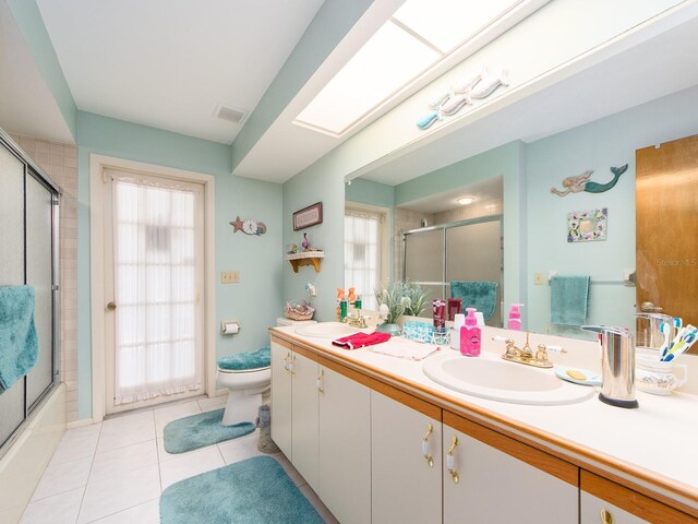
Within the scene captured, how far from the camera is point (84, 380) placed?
231 centimetres

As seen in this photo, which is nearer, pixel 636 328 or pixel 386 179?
pixel 636 328

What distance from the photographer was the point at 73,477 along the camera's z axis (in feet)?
5.70

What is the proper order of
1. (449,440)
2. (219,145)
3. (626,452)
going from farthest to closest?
1. (219,145)
2. (449,440)
3. (626,452)

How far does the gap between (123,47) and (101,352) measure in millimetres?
2097

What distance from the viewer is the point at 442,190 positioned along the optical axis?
1.55 metres

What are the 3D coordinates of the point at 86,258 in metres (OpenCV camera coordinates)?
(-1.99, -0.03, 2.33)

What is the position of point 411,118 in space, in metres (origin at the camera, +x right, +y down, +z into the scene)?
(0.33, -0.76, 1.62)

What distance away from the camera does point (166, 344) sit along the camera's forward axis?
269 centimetres

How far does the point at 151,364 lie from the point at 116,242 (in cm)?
106

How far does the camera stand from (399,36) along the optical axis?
133 centimetres

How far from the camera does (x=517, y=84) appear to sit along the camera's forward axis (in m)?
1.16

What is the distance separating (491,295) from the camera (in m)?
1.34

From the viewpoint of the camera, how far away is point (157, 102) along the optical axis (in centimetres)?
221

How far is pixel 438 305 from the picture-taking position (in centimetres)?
152

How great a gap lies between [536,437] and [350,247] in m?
1.62

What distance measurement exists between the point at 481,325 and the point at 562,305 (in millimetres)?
322

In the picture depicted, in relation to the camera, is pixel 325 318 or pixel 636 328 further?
pixel 325 318

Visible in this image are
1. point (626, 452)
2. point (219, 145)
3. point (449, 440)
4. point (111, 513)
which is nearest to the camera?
point (626, 452)

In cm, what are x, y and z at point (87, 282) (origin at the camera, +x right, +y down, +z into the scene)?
(-198, 15, 233)

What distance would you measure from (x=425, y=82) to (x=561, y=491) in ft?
5.31

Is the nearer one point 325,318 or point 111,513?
point 111,513

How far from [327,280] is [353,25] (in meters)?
1.62
